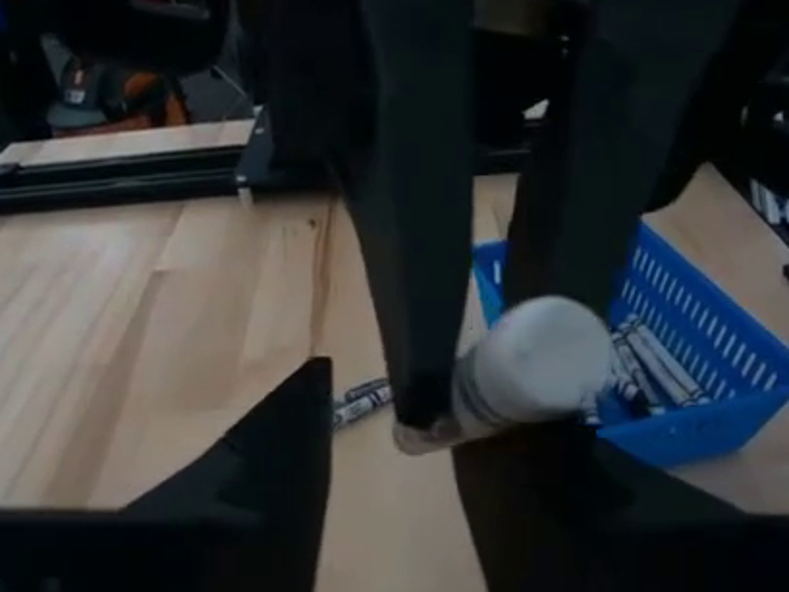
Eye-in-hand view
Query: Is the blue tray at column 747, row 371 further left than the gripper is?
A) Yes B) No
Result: B)
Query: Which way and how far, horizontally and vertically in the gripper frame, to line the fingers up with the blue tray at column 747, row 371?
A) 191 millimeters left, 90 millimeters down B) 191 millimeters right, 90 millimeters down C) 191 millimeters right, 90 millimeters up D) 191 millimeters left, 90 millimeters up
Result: B)
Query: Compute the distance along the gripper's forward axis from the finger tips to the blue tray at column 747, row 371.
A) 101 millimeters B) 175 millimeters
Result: B)
